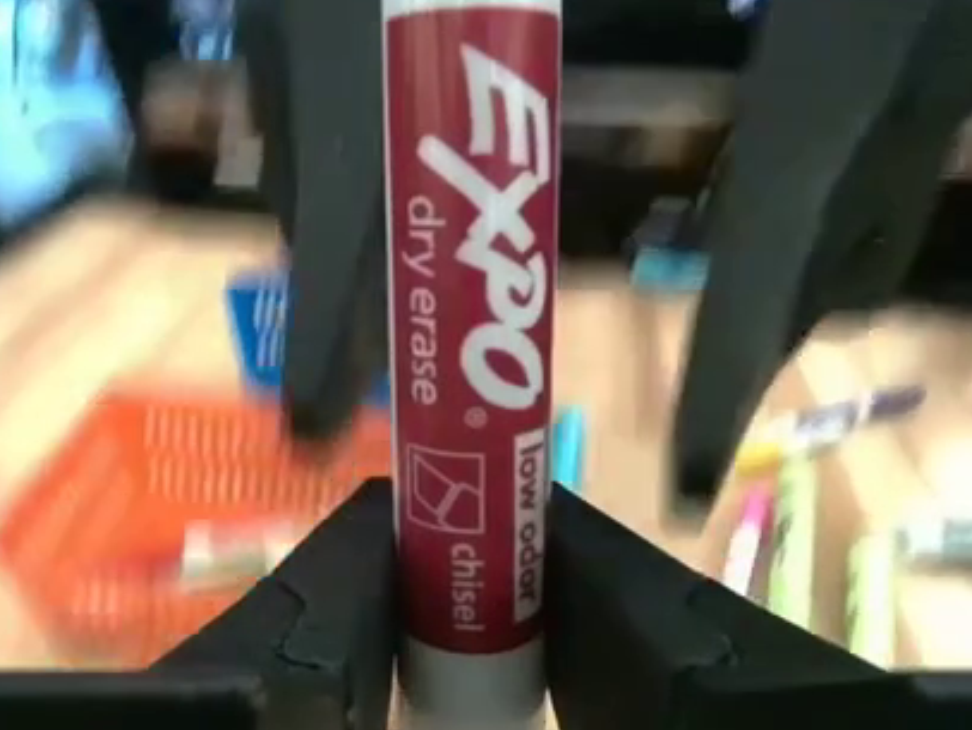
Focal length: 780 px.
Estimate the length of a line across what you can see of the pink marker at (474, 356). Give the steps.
True span ≈ 1.6 cm
Edge pixels: (393, 356), (549, 356)
Span in pixels = 549 - 393 = 156 px
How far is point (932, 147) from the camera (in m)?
0.105
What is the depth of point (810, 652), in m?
0.061
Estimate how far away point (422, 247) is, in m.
0.076
